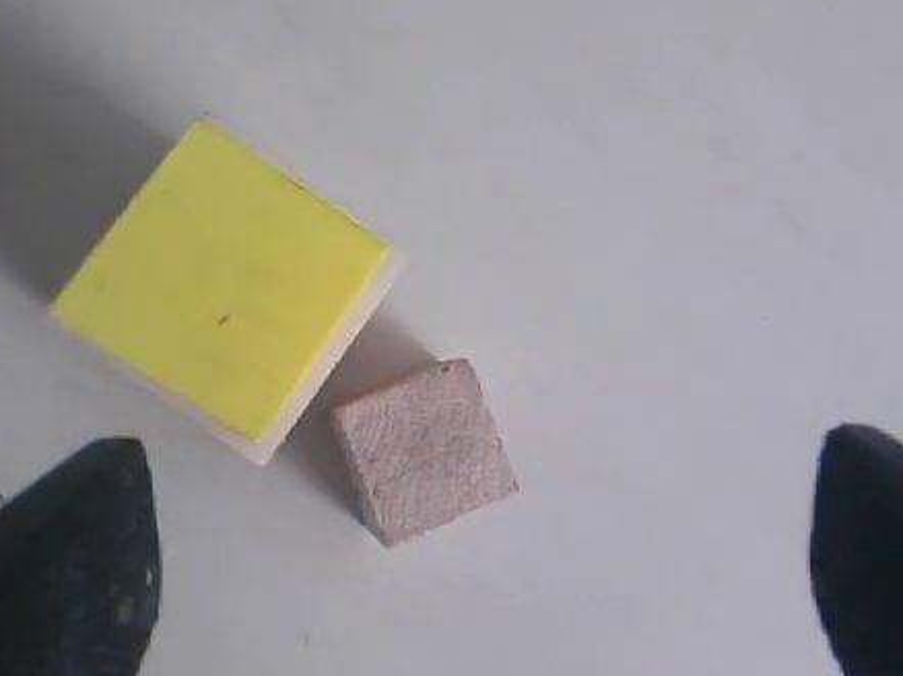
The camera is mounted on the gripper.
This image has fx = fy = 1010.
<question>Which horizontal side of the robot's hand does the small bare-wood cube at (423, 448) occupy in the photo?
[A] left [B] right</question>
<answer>[A] left</answer>
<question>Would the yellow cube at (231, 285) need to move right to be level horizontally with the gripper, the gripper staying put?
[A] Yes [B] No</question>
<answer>[A] Yes</answer>
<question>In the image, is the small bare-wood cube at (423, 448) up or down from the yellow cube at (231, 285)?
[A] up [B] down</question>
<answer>[B] down</answer>
